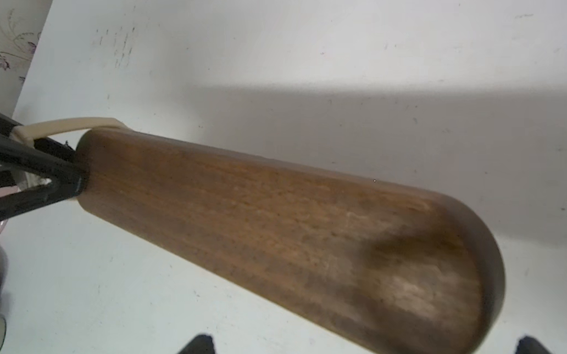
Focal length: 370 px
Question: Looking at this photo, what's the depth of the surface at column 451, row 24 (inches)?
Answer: approx. 7.9 inches

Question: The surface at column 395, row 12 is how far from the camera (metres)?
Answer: approx. 0.228 metres

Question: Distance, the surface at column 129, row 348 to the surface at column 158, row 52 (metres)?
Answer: approx. 0.261 metres

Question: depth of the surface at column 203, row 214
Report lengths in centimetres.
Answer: approx. 16.3 centimetres

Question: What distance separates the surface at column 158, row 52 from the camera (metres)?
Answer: approx. 0.414 metres

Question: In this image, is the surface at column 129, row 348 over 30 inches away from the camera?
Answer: nope

